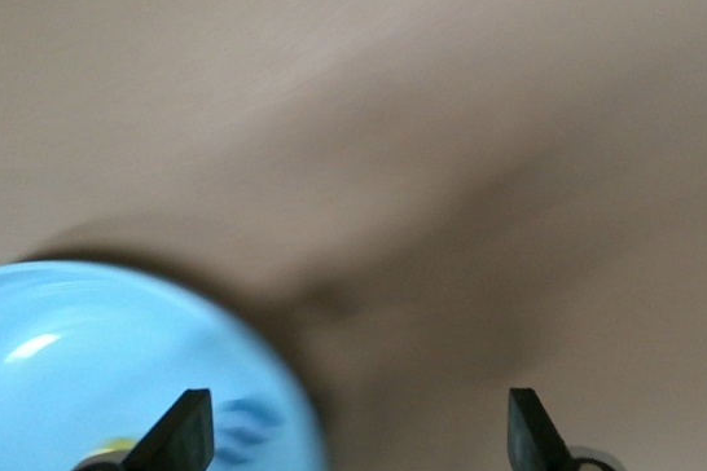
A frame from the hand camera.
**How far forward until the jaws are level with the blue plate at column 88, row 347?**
about 0.055 m

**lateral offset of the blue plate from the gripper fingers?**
0.124 m left

